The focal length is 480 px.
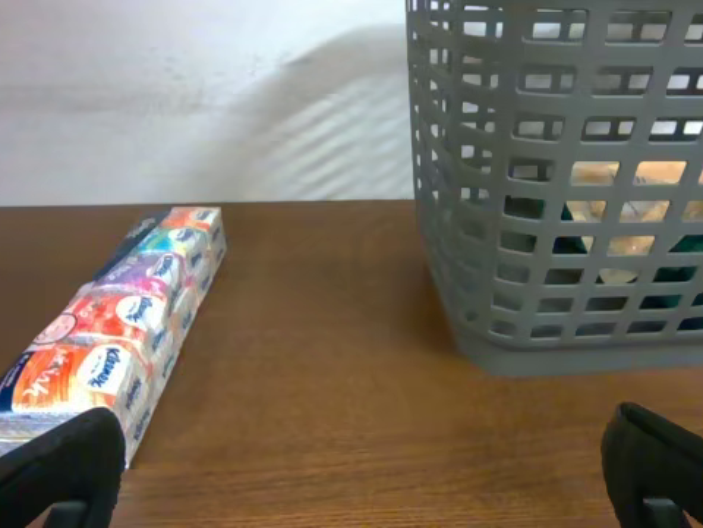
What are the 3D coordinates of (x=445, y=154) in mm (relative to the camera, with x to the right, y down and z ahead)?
(58, -67, 289)

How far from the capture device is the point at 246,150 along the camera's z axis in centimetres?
59.2

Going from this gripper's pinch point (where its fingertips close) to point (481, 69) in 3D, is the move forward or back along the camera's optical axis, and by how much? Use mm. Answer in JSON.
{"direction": "forward", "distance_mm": 145}

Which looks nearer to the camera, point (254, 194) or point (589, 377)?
point (589, 377)

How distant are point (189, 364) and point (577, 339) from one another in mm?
282

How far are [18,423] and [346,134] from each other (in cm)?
44.0

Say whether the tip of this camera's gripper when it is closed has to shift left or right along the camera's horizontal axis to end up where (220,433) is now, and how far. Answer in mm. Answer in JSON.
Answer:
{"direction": "left", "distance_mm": 87}

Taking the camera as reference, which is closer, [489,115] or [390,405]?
[489,115]

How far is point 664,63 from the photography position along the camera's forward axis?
0.671 ft

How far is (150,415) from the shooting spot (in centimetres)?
30.8

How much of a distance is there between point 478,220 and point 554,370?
142 millimetres

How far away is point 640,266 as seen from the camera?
279 mm

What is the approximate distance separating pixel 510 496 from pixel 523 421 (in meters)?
0.06

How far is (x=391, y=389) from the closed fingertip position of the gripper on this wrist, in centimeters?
25.1

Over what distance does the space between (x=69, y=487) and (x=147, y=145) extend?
1.886 feet

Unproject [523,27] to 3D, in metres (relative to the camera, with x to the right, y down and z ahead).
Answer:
(0.077, -0.106, 0.207)

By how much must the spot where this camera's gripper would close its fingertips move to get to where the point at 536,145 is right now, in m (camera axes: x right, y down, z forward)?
(0.090, -0.094, 0.141)

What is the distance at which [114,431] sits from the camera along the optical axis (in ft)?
0.30

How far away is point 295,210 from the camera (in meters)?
0.60

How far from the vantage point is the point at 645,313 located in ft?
1.01

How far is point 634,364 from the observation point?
0.34m

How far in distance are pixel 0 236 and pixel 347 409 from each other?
1.530 ft

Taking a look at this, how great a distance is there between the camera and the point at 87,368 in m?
0.27

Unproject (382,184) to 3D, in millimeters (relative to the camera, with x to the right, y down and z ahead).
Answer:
(42, -104, 619)

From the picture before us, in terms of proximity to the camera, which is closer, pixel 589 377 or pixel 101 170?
pixel 589 377

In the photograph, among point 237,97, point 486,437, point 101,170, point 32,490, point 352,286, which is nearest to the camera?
point 32,490

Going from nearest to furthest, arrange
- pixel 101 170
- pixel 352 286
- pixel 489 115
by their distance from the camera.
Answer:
pixel 489 115
pixel 352 286
pixel 101 170
